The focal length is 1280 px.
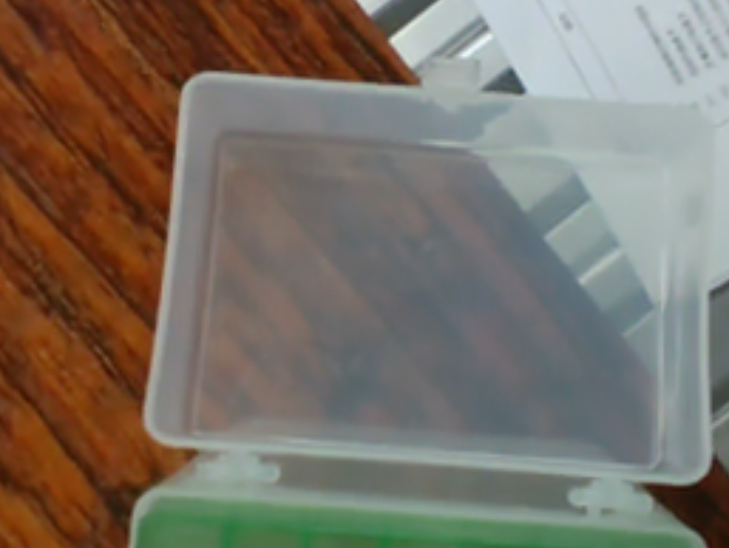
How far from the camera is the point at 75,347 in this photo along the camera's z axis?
411 millimetres

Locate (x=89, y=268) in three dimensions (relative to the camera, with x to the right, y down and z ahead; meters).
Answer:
(-0.087, -0.002, 0.410)

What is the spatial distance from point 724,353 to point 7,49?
247 millimetres

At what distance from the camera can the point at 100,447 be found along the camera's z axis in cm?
41.3

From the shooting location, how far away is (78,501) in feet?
1.36

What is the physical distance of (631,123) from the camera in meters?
0.39

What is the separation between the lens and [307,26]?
0.40m

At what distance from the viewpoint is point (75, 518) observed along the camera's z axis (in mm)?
414

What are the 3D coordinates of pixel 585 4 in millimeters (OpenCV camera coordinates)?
(70, -85, 399)

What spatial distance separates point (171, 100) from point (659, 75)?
0.506ft

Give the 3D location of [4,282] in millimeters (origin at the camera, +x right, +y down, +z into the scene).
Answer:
(-114, 3, 411)

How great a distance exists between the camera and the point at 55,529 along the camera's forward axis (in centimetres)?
41.4

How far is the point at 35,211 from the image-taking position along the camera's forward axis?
409mm

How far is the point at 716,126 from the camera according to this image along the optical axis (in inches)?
15.75
